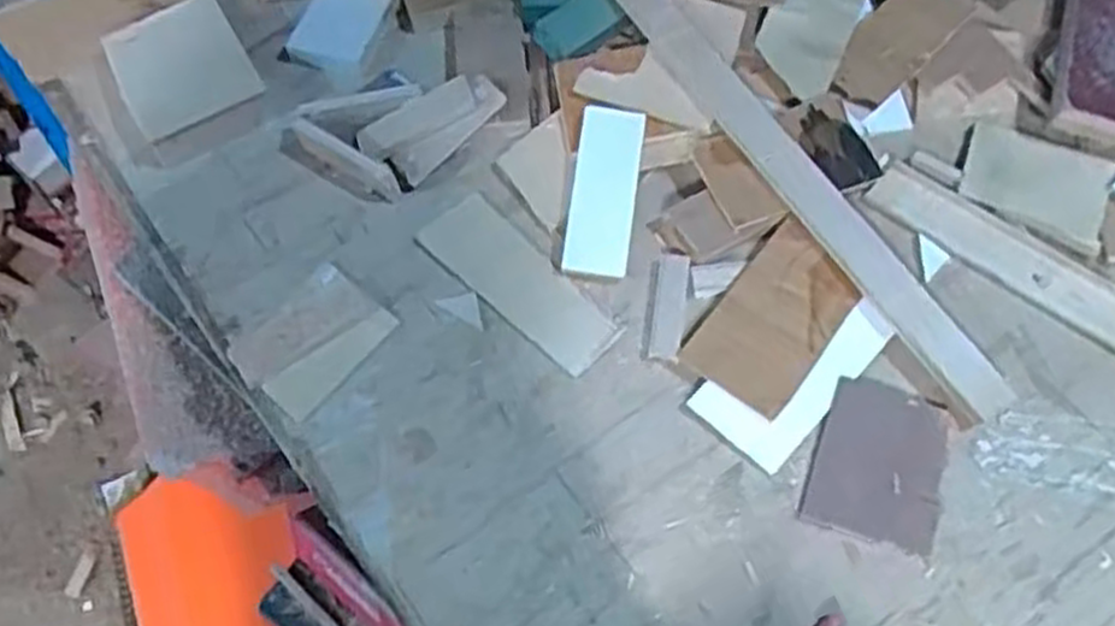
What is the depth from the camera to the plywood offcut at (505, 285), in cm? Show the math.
Opposite edges: (444, 213), (597, 359)
Real span across the view ≈ 14.1 cm
Span in pixels = √((597 − 444)² + (359 − 213)²) = 211 px
Focal length ≈ 930 px
Distance = focal length × real span ÷ span in pixels = 930 × 14.1 ÷ 211 = 62.1 cm
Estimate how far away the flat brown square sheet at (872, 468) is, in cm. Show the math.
Opposite edges: (904, 391), (861, 538)
Real span across the view ≈ 8.9 cm
Span in pixels = √((904 − 861)² + (538 − 391)²) = 153 px
Distance = focal length × real span ÷ span in pixels = 930 × 8.9 ÷ 153 = 54.1 cm
